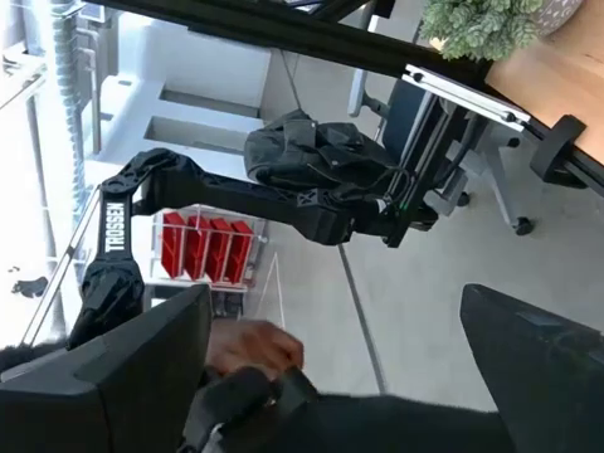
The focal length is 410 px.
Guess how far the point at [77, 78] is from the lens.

I'd say 4389 mm.

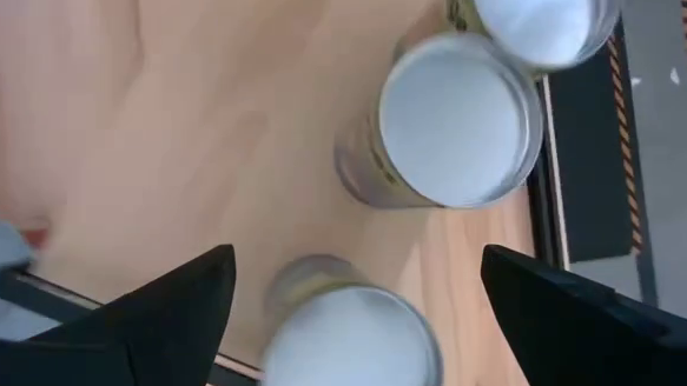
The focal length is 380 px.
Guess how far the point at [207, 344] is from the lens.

I'd say 86 mm.

